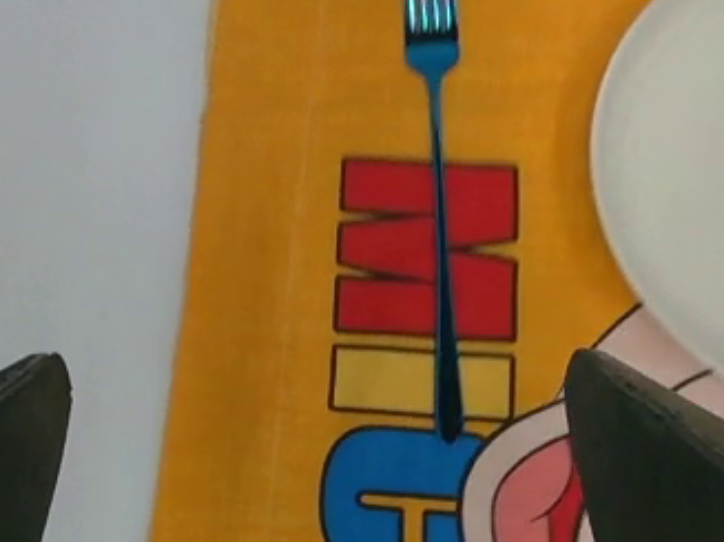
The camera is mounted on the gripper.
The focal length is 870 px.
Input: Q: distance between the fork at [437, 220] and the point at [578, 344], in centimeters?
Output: 7.6
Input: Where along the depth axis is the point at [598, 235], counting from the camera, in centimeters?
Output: 36.0
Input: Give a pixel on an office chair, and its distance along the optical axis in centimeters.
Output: office chair not found
